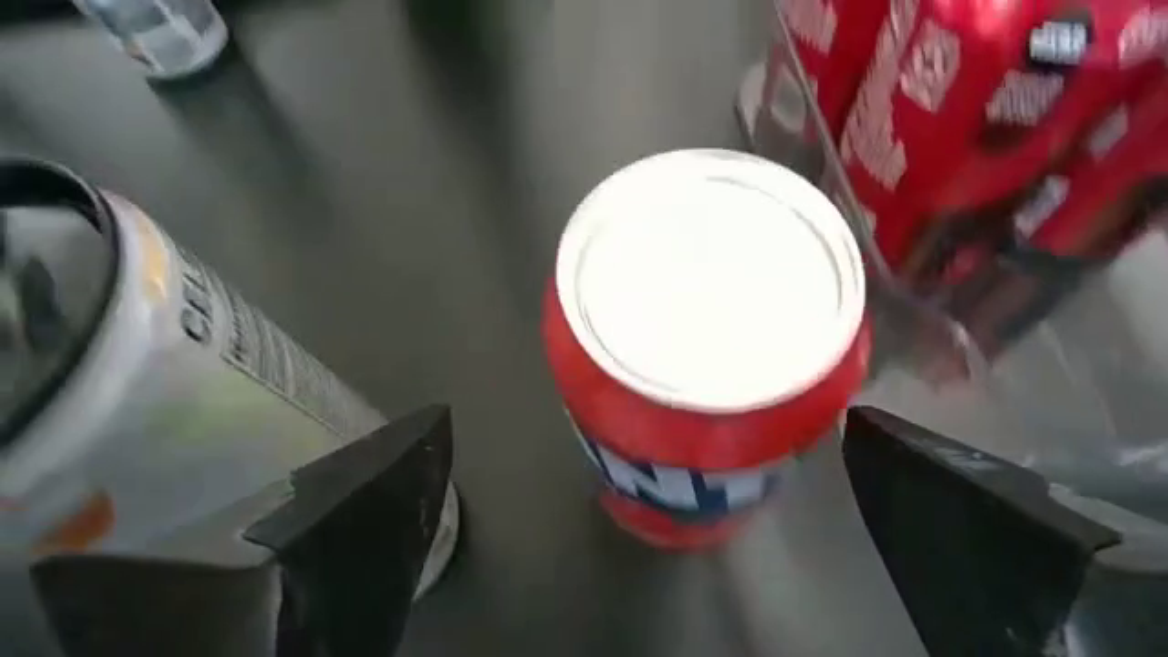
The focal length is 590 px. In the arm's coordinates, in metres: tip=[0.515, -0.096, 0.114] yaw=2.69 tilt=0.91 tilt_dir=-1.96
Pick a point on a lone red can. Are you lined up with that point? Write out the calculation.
Lone red can: pixel (709, 338)
Spot straight below the gripper: (650, 433)
Offset right in the picture ≈ 0.011 m
Offset up in the picture ≈ 0.010 m
Picture right, in the arm's axes = (cos(yaw), sin(yaw)) = (cos(2.69), sin(2.69)) = (-0.900, 0.436)
Picture up, in the arm's axes = (-sin(yaw), cos(yaw)) = (-0.436, -0.900)
Move = offset right × picture right + offset up × picture up = 0.011 × (-0.900, 0.436) + 0.010 × (-0.436, -0.900) = (-0.014, -0.004) m
Goal = tip + move = (0.515, -0.096) + (-0.014, -0.004) = (0.501, -0.100) m
Length of the move = √((-0.014)² + (-0.004)²) = 0.015 m
Lined up (within 0.02 m)? 0.015 < 0.02, so yes
